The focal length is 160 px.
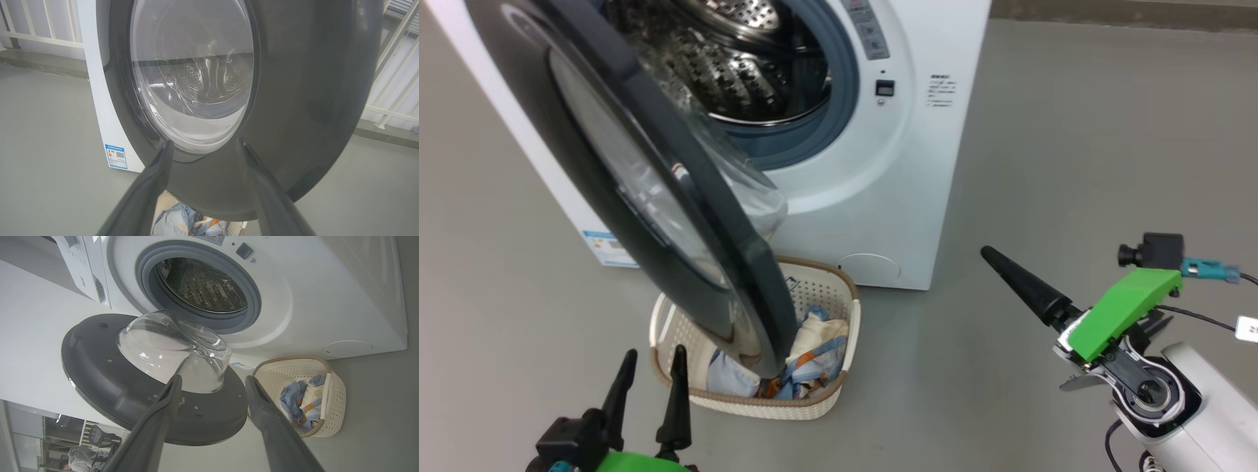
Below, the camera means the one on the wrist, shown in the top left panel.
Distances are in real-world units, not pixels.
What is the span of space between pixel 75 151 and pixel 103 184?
217 millimetres

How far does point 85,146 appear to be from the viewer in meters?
0.673

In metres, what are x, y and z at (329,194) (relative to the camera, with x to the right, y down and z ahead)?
(0.517, 0.341, 0.679)

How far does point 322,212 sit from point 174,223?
0.562 m

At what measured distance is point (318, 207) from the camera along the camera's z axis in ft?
2.031

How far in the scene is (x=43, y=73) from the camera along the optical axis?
1.180m

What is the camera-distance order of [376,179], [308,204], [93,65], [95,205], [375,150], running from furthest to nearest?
[375,150] → [376,179] → [308,204] → [95,205] → [93,65]

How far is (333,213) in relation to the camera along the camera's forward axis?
0.604 metres

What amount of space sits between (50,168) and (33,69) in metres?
1.175

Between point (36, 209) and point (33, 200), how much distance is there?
1.44 inches

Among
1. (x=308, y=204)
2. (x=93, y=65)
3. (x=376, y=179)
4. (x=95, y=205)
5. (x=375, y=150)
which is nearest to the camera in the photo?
(x=93, y=65)

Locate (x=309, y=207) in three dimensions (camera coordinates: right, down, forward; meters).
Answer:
(0.390, 0.358, 0.612)

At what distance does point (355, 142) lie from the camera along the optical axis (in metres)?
1.078

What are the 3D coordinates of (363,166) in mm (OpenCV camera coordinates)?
(864, 291, 870)

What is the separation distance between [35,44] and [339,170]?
2294 millimetres

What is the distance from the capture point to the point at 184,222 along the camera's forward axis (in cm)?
41.6

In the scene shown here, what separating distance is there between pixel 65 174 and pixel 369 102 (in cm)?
184.3

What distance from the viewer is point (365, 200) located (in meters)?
0.675

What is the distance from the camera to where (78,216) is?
1.499 ft

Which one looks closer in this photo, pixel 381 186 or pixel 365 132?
pixel 381 186

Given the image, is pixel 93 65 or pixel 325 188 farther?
pixel 325 188

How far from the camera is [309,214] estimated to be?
58.8 cm

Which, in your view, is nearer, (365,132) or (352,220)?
(352,220)
